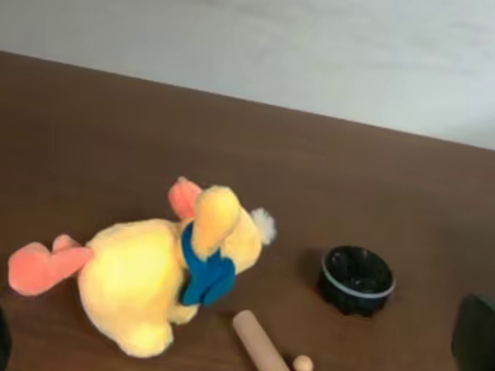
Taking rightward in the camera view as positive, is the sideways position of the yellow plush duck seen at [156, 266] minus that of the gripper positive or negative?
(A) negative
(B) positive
(A)
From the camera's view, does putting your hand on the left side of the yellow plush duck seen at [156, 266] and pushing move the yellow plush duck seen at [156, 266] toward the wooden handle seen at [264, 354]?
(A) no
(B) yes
(B)
